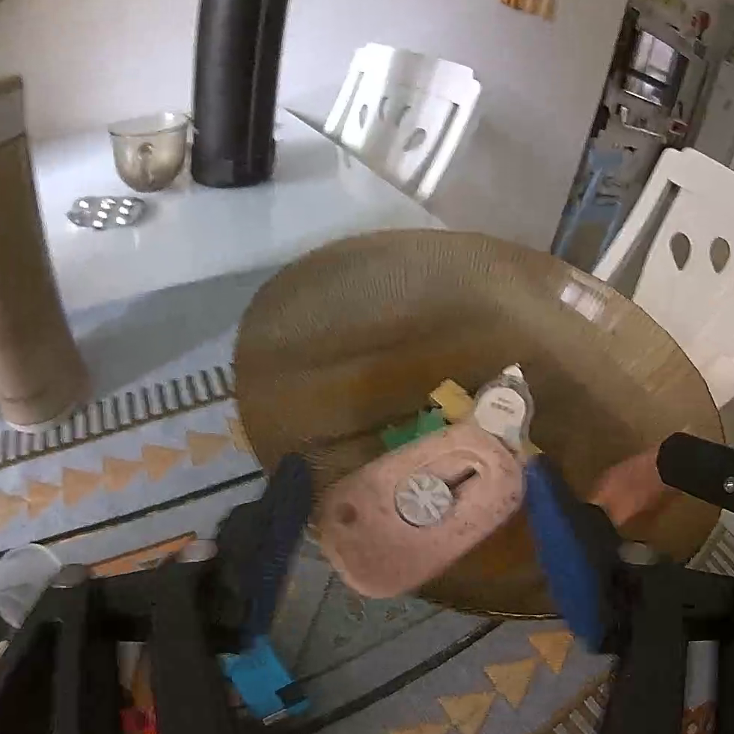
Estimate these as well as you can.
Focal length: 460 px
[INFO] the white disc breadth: 14 millimetres.
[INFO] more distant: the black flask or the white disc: The black flask.
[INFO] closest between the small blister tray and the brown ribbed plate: The brown ribbed plate.
